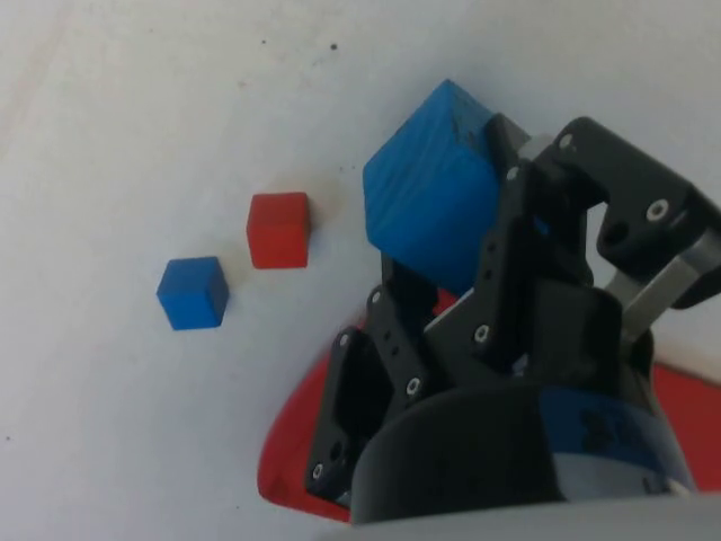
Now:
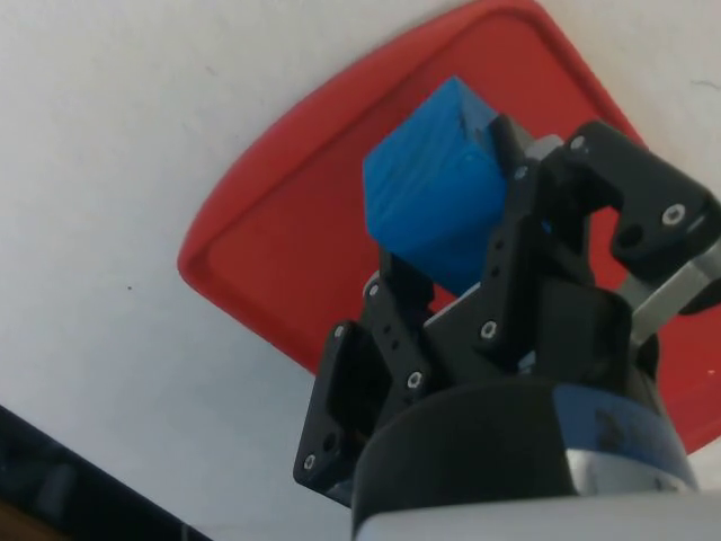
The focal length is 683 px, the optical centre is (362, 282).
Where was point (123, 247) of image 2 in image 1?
[221, 486]
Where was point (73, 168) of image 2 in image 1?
[167, 451]
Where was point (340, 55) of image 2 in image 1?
[316, 342]
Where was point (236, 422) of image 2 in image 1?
out of view
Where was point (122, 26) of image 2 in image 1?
[162, 369]
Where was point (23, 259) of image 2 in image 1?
[158, 509]
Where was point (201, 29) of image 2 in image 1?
[214, 356]
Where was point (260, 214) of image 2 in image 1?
[307, 446]
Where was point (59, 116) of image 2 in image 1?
[144, 426]
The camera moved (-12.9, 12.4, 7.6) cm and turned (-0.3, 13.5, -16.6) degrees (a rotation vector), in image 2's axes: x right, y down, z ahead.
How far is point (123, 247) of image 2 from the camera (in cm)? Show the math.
Same point in image 1: (221, 486)
Lens distortion: small
Corrected for the turn = (221, 486) rotated by (0.3, -13.5, 16.6) degrees = (-15, 423)
Shift in y = 423 - 247 = 176 px
Pixels from centre = 423 - 282 = 141 px
Depth = (focal length * move down - pixels from centre * move ahead) / shift = (683 * 12.4 - 141 * 7.6) / 176 = (8469.2 - 1071.6) / 176 = 7397.6 / 176 = 42.0 cm
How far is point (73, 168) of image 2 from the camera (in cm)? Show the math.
Same point in image 1: (167, 451)
Lens distortion: small
Corrected for the turn = (167, 451) rotated by (0.3, -13.5, 16.6) degrees = (-67, 371)
Shift in y = 371 - 168 = 203 px
Pixels from centre = 371 - 282 = 89 px
Depth = (focal length * move down - pixels from centre * move ahead) / shift = (683 * 12.4 - 89 * 7.6) / 203 = (8469.2 - 676.4) / 203 = 7792.8 / 203 = 38.4 cm
